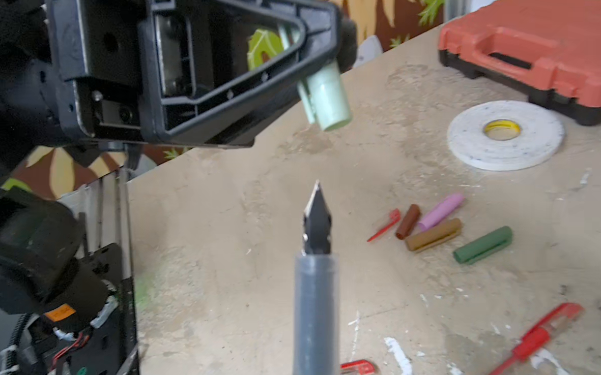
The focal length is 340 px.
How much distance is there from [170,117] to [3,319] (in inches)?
18.37

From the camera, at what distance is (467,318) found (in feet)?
0.908

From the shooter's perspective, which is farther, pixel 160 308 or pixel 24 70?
pixel 160 308

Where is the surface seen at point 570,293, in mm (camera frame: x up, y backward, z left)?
(-82, -269, -220)

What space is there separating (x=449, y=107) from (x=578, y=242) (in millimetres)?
251

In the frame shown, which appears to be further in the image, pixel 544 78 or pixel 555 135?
pixel 544 78

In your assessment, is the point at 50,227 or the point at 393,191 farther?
the point at 393,191

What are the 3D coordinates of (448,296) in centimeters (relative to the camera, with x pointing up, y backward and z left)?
(-9.2, -29.5, -13.2)

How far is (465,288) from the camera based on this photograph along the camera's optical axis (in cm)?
29.6

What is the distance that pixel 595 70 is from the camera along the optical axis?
1.236 feet

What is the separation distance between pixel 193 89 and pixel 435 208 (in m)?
0.288

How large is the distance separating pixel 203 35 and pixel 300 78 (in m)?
0.048

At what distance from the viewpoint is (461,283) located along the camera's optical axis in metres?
0.301

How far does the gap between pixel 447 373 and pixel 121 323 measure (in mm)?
330

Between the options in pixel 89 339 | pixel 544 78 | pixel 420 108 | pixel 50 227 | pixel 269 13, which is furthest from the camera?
pixel 420 108

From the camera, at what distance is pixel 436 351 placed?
264 mm

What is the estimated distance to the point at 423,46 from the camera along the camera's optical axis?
651 millimetres

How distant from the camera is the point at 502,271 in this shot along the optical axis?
29.9 cm

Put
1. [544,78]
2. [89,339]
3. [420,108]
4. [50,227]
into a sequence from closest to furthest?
[50,227], [89,339], [544,78], [420,108]

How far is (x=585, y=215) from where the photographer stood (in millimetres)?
318

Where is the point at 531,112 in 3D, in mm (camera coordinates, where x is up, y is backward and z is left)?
(84, -427, -282)

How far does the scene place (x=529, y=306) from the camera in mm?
271

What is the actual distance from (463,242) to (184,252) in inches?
12.68
